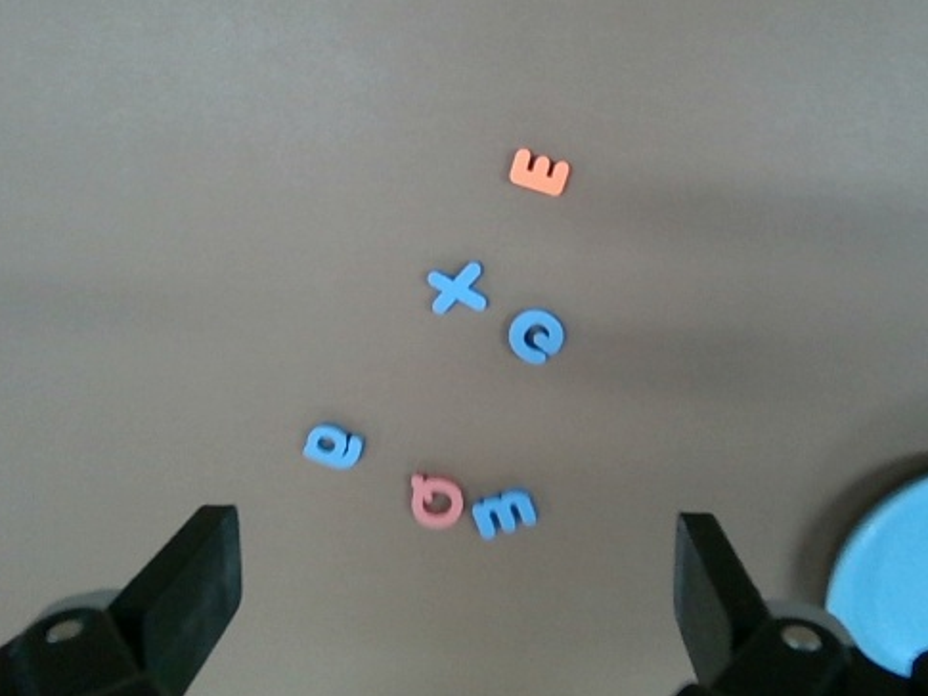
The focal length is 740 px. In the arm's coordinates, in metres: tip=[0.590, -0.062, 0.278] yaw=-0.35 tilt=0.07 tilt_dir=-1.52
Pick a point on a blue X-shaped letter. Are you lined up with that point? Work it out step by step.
Blue X-shaped letter: pixel (454, 289)
Spot straight below the gripper: (474, 299)
Error right in the picture: about -0.012 m
Error up in the picture: about 0.006 m
Picture right, in the arm's axes = (cos(yaw), sin(yaw)) = (cos(-0.35), sin(-0.35)) = (0.939, -0.343)
Picture up, in the arm's axes = (-sin(yaw), cos(yaw)) = (0.343, 0.939)
Move = error right * picture right + error up * picture up = -0.012 * (0.939, -0.343) + 0.006 * (0.343, 0.939) = (-0.009, 0.010) m
Target = tip + move = (0.590, -0.062) + (-0.009, 0.010) = (0.581, -0.052) m
Length of the move = sqrt((-0.009)^2 + 0.010^2) = 0.013 m
Lined up (within 0.02 m)? 0.013 < 0.02, so yes
